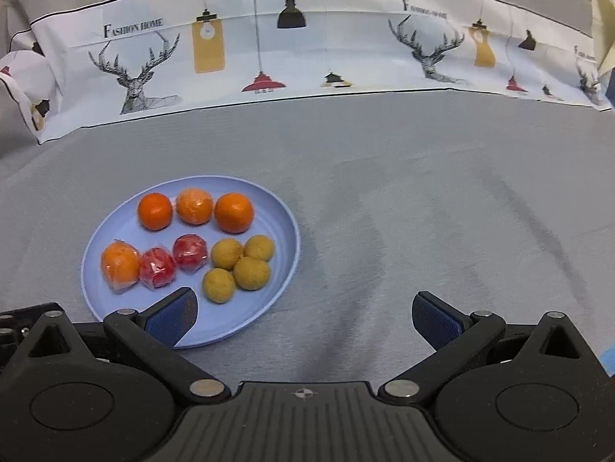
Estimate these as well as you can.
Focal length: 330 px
- To reach the grey cloth at column 520, row 210, which way would the yellow fruit at column 253, row 273 need to slide across the image, right or left?
- right
- one word, left or right: which side of the grey cloth at column 520, row 210 is the blue plate at column 218, row 322 on in the picture?
- left
- In this photo, would you say the blue plate at column 218, row 322 is down or up from the grey cloth at column 520, row 210?
- down
- Robot gripper fingers open to 10 mm: is the yellow fruit at column 253, row 273 narrow enough to fit between them?
- no
